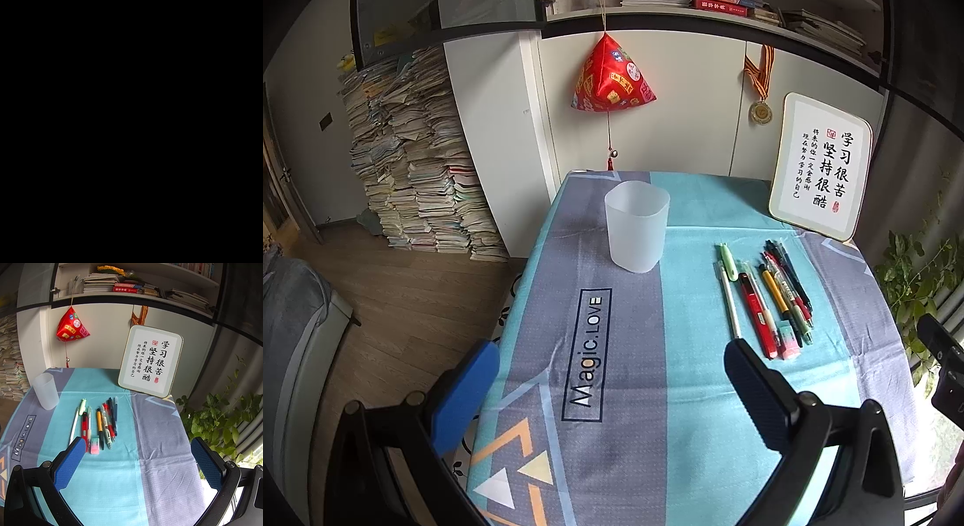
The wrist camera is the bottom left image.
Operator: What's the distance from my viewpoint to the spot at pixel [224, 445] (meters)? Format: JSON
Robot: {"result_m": 0.48}
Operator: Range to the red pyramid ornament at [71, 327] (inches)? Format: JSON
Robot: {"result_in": 20}
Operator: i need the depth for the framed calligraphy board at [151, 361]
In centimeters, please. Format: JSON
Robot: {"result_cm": 42}
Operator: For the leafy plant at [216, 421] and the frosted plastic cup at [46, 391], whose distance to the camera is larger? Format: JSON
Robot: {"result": "leafy plant"}
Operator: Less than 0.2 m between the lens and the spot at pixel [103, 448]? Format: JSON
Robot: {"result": false}
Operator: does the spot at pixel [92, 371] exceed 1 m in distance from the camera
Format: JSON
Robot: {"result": false}
